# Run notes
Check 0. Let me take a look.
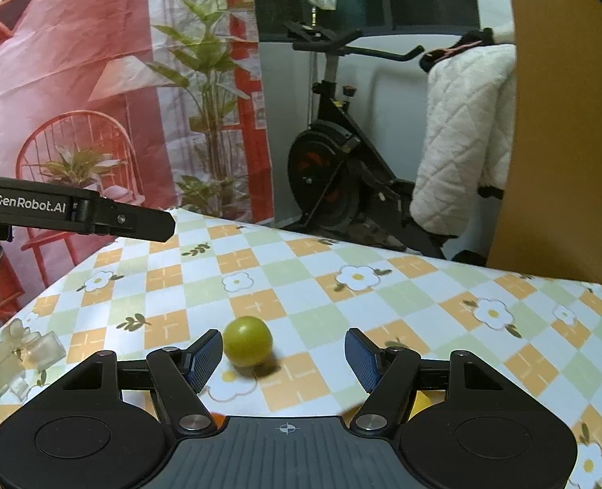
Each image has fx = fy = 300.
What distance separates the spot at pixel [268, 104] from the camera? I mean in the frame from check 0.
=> 1.371 metres.
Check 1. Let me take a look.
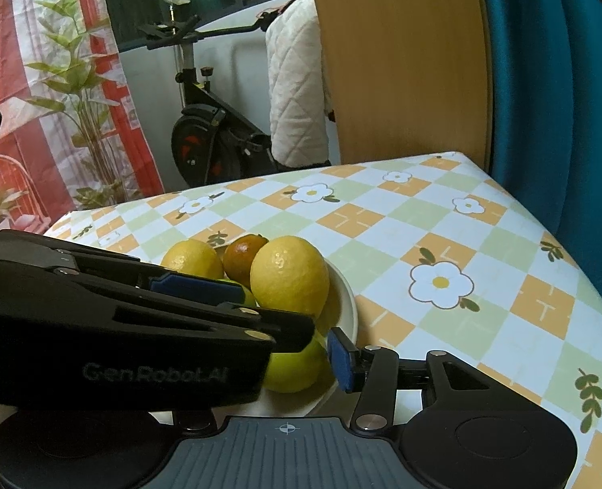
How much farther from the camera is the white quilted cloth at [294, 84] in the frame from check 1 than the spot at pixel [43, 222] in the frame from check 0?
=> 0.588 metres.
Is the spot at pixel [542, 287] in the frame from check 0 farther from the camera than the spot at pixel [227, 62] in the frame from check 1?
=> No.
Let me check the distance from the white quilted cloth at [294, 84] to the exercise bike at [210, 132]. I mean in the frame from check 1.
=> 0.606 metres.
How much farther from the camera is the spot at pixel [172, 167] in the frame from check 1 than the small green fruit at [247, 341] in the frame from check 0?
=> 1.258 metres.
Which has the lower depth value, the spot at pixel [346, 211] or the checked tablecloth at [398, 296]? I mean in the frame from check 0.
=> The checked tablecloth at [398, 296].
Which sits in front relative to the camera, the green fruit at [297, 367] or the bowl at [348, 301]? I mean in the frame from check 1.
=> The green fruit.
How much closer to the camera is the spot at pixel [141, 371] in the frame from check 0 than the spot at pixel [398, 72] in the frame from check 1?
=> 0.370 metres.
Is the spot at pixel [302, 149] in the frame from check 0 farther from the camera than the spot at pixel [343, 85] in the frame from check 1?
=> Yes.
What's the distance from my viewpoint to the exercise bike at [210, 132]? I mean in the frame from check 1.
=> 1.158 metres.
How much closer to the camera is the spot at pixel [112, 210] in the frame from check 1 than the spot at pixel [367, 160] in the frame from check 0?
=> 0.567 metres.
